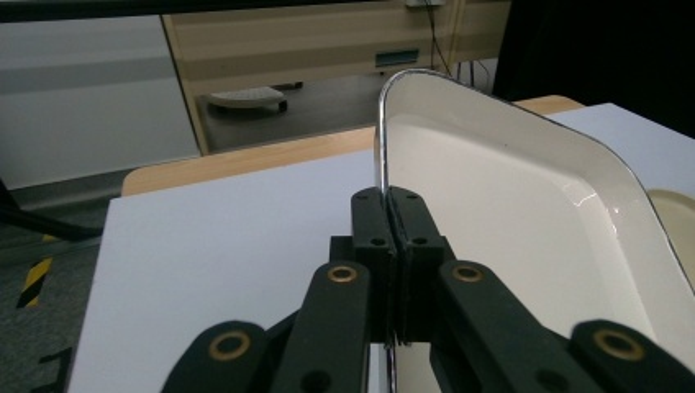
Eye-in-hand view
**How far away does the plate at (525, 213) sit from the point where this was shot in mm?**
208 mm

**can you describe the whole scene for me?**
a black two-fingered gripper is holding the edge of a white, rounded-corner dish with a dark rim, tilted up over a table with a white top and a wooden edge. part of another pale, rounded item shows at the right edge. behind the table there's a grey floor with a bit of yellow and black striped tape, some beige furniture and a few hanging cables.

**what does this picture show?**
a black gripper pinching the rim of a white dish above a white-topped table.

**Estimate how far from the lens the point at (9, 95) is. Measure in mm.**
1113 mm

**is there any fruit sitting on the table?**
no, there's no fruit on the table.

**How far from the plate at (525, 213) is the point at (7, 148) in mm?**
1600 mm

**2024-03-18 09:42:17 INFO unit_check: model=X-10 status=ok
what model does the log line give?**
the log line gives the model as X-10.

